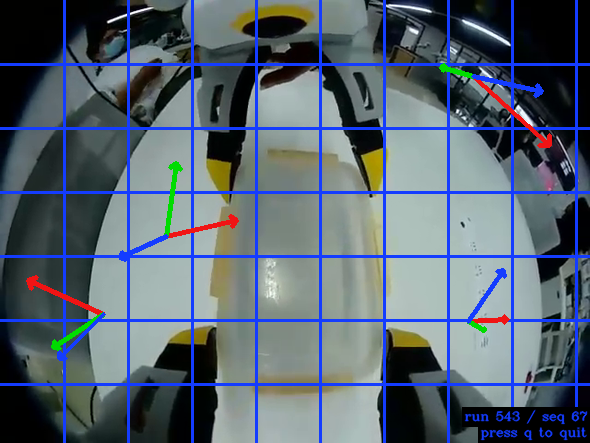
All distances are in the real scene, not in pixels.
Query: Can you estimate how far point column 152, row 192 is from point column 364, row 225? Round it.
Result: around 11 inches
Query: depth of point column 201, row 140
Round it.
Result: around 10 inches
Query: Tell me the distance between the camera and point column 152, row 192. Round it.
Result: around 8 inches
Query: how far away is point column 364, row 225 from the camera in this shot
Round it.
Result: around 7 inches
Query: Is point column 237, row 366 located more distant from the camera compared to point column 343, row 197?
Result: no
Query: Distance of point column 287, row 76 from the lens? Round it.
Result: around 5 inches
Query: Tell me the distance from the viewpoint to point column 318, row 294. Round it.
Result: around 6 inches
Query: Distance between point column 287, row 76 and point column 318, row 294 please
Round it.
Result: around 7 inches
